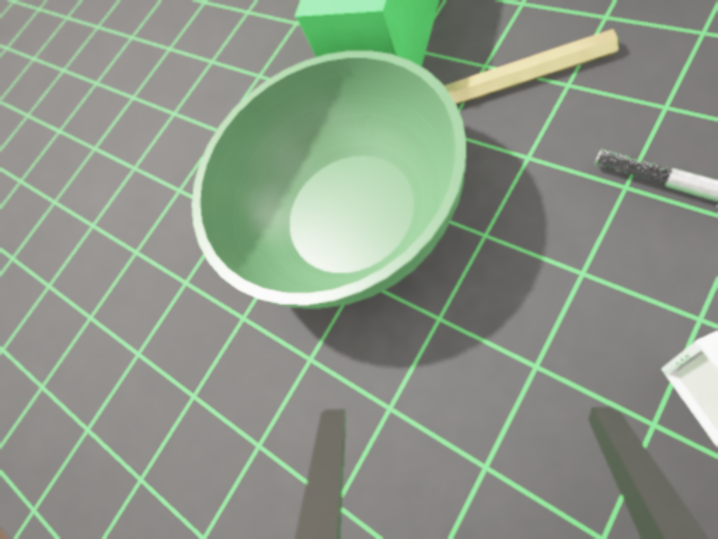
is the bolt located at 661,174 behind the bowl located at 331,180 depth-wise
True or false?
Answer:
false
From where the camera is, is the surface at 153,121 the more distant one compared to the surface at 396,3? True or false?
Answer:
true
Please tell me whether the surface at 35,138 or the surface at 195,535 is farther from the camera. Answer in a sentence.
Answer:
Checking the surface at 35,138 against the surface at 195,535, the farther from the camera turns out to be the surface at 35,138.
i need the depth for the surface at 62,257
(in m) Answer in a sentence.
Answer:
The surface at 62,257 lies at roughly 0.236 metres from the camera.
